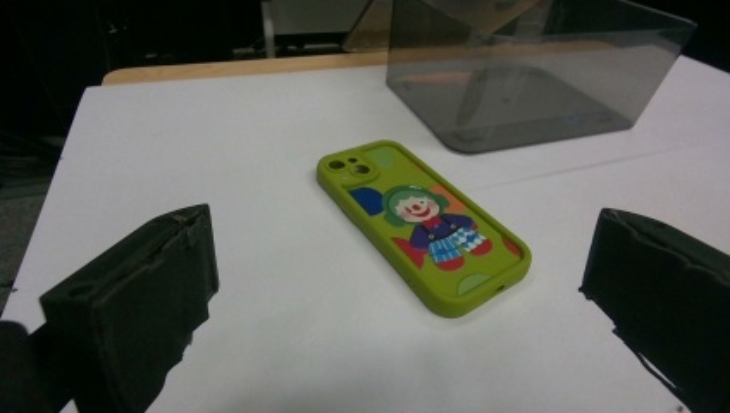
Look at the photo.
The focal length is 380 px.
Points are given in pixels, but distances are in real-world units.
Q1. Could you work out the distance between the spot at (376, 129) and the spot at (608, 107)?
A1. The distance is about 21.6 centimetres.

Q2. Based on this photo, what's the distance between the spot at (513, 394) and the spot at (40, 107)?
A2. The distance is about 151.1 centimetres.

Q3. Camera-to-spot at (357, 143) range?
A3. I'd estimate 32.2 centimetres.

